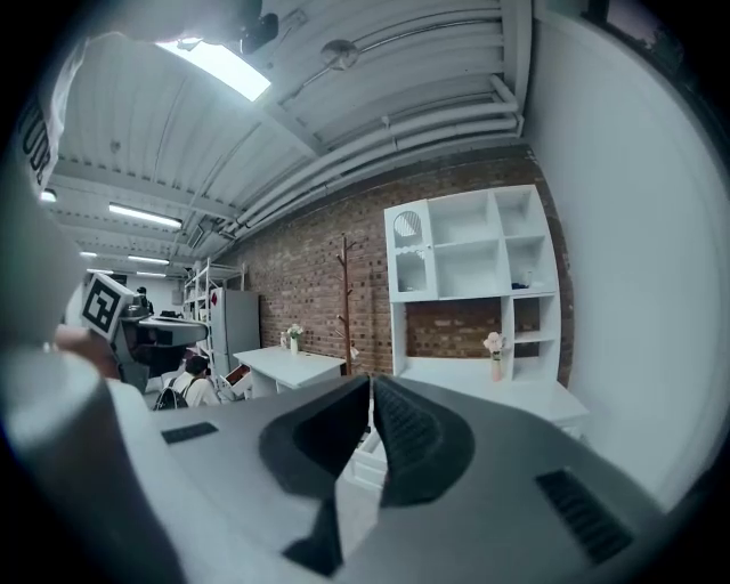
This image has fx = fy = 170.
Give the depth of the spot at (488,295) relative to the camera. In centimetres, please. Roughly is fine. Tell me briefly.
The spot at (488,295) sits 84 centimetres from the camera.

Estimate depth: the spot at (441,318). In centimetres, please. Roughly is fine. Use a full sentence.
Seen from the camera, the spot at (441,318) lies at a depth of 123 centimetres.

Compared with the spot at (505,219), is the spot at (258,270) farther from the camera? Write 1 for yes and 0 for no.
1

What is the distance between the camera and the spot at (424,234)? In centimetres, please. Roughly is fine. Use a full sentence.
The spot at (424,234) lies at roughly 100 centimetres from the camera.

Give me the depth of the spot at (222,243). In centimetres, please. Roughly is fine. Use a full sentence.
The distance from the camera to the spot at (222,243) is 284 centimetres.

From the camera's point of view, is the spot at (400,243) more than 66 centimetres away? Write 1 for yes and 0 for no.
1

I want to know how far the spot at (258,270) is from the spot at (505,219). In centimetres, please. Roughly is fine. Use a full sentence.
The distance from the spot at (258,270) to the spot at (505,219) is 303 centimetres.

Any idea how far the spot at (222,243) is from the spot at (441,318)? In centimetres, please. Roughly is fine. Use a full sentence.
distance from the spot at (222,243) to the spot at (441,318) is roughly 406 centimetres

